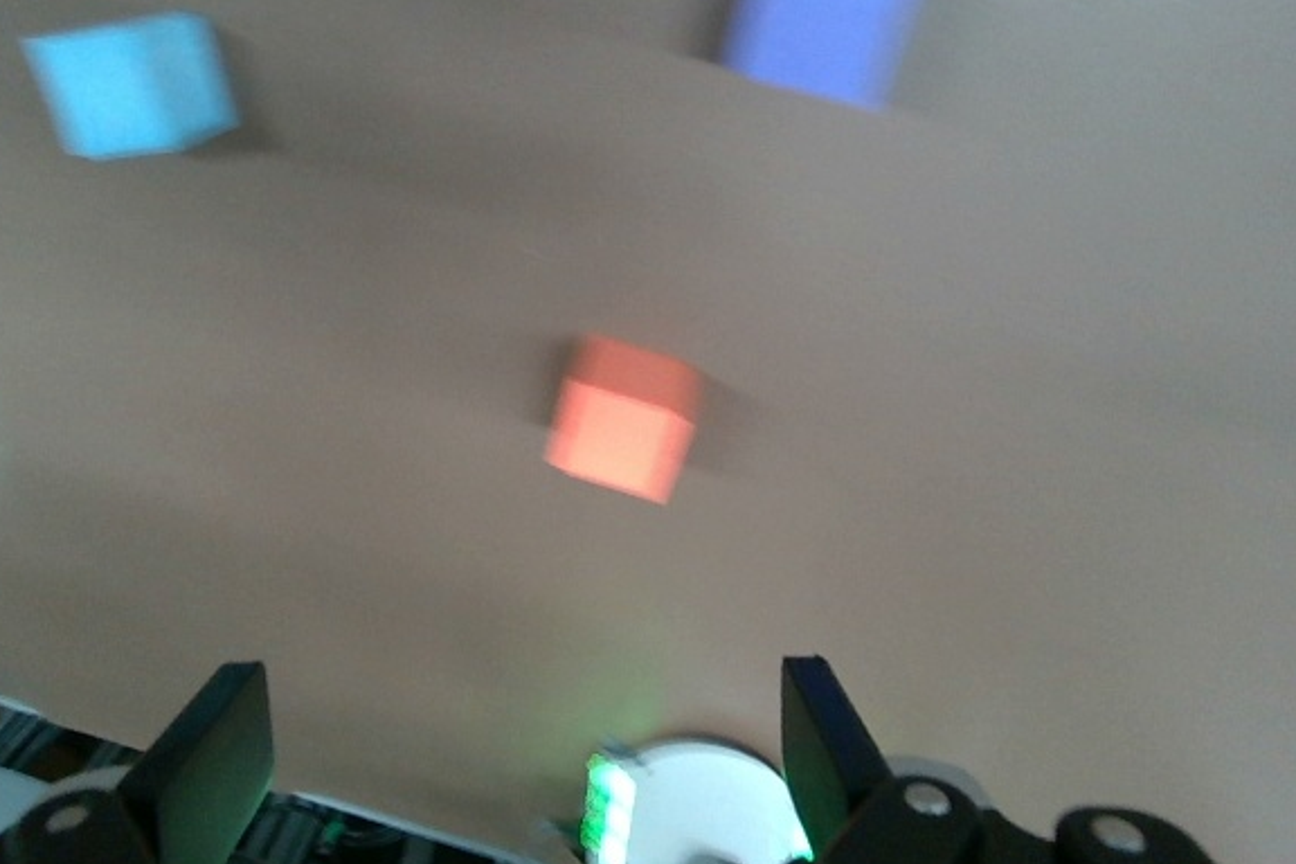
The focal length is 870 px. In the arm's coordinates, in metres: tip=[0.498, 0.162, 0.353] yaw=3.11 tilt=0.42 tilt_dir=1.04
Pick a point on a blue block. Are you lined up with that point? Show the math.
Blue block: pixel (131, 88)
Spot straight below the gripper: (691, 168)
Gap right in the picture ≈ -0.283 m
Gap up in the picture ≈ 0.047 m
Picture right, in the arm's axes = (cos(yaw), sin(yaw)) = (cos(3.11), sin(3.11)) = (-1.000, 0.032)
Picture up, in the arm's axes = (-sin(yaw), cos(yaw)) = (-0.032, -1.000)
Move = gap right * picture right + gap up * picture up = -0.283 * (-1.000, 0.032) + 0.047 * (-0.032, -1.000) = (0.281, -0.056) m
New position = tip + move = (0.498, 0.162) + (0.281, -0.056) = (0.779, 0.106) m
Distance to move = sqrt(0.281^2 + (-0.056)^2) = 0.287 m
Lined up (within 0.02 m)? 0.287 >= 0.02, so no
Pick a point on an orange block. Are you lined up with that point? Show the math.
Orange block: pixel (626, 410)
Spot straight below the gripper: (691, 168)
Gap right in the picture ≈ -0.025 m
Gap up in the picture ≈ -0.122 m
Picture right, in the arm's axes = (cos(yaw), sin(yaw)) = (cos(3.11), sin(3.11)) = (-1.000, 0.032)
Picture up, in the arm's axes = (-sin(yaw), cos(yaw)) = (-0.032, -1.000)
Move = gap right * picture right + gap up * picture up = -0.025 * (-1.000, 0.032) + (-0.122) * (-0.032, -1.000) = (0.029, 0.121) m
New position = tip + move = (0.498, 0.162) + (0.029, 0.121) = (0.527, 0.283) m
Distance to move = sqrt(0.029^2 + 0.121^2) = 0.124 m
Lined up (within 0.02 m)? 0.124 >= 0.02, so no
